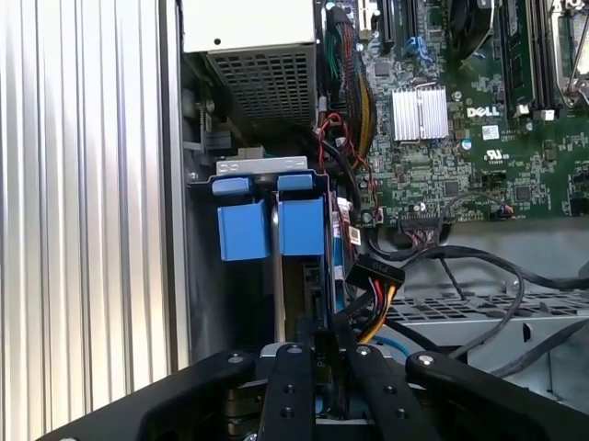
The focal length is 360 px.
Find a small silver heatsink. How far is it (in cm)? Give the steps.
Position in the image: (420, 109)
Edge pixels: (392, 115), (446, 112)
Size in the image = √((446 - 392)² + (115 - 112)²) = 54 px
Physical size ≈ 4.5 cm
Distance = focal length × physical size / size in the image = 360 × 4.5 / 54 = 30.0 cm
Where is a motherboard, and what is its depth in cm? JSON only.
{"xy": [526, 156], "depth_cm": 30.3}
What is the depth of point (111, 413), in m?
0.08
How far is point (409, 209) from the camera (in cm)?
30.6
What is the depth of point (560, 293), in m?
0.28
